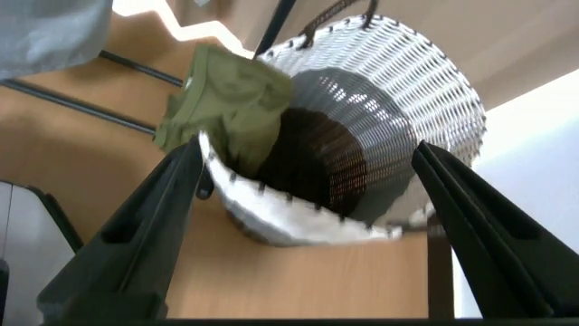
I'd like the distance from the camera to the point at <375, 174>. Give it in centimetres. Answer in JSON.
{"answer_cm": 72.8}
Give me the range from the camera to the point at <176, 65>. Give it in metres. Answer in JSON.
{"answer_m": 0.742}
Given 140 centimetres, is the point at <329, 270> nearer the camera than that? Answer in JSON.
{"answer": true}
